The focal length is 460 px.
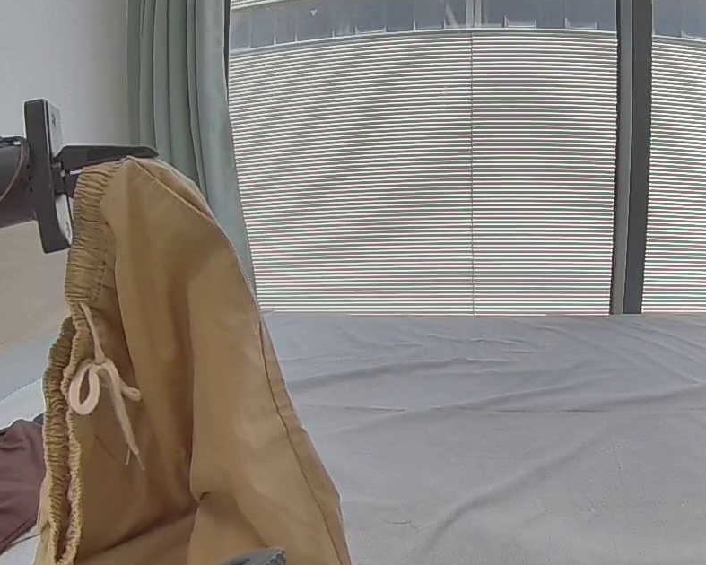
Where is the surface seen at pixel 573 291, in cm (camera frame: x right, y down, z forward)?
(72.9, 2.5, 143.7)

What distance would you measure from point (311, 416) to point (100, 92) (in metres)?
1.341

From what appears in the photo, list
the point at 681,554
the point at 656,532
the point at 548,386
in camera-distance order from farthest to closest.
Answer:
the point at 548,386, the point at 656,532, the point at 681,554

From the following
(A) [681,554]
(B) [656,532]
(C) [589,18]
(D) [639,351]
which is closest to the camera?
(A) [681,554]

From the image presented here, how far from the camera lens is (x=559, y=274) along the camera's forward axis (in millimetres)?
1444

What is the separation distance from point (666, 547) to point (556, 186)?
124.2 centimetres

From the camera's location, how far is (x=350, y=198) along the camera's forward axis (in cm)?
159.2

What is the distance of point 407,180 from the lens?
5.018ft

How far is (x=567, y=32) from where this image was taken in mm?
1306

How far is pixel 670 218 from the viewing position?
3.988 ft

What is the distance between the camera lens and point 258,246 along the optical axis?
1.709 metres

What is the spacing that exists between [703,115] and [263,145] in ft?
4.784

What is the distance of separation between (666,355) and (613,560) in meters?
0.707

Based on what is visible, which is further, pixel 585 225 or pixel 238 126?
pixel 238 126

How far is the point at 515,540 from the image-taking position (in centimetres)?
44.7

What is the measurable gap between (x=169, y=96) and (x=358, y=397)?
121.9 cm

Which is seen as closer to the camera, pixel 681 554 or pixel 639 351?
pixel 681 554

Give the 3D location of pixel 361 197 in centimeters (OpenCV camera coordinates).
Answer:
(2.1, -28.2, 158.0)

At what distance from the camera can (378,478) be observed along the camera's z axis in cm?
61.8

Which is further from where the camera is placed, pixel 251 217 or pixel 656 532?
pixel 251 217

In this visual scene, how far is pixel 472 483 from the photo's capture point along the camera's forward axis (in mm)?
568

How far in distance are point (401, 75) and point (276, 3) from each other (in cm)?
53.1

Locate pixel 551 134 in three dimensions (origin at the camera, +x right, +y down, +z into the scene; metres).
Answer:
(0.613, -0.494, 1.379)
